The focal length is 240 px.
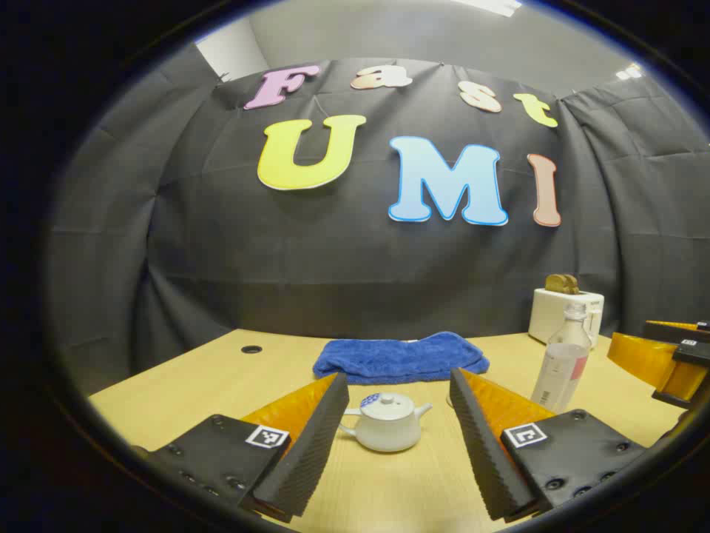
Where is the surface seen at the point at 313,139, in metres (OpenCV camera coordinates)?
(-0.159, -0.484, 0.692)

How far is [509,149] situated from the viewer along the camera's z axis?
0.617 metres

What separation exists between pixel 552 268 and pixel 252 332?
1.037 meters

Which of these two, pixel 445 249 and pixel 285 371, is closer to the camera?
pixel 285 371

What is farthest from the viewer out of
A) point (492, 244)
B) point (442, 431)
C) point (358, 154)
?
point (358, 154)

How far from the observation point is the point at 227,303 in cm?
71.6

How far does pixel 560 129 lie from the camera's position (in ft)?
1.867

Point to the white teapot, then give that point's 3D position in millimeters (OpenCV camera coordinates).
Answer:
(386, 423), at (26, 199, 209)

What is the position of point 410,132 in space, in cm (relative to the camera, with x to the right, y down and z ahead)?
(16.2, -51.4, 66.5)

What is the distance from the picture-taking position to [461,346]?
0.470 m

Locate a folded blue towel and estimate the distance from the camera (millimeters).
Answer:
(401, 357), 461 millimeters

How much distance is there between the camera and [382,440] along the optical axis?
206 mm

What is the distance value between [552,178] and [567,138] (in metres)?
0.345

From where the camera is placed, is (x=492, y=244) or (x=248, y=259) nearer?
(x=492, y=244)

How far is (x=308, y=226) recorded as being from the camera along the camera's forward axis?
687 mm

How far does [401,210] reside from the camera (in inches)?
26.04

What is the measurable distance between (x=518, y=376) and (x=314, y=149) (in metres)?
0.893

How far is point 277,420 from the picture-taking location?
82 millimetres

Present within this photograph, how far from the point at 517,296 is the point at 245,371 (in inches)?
31.09
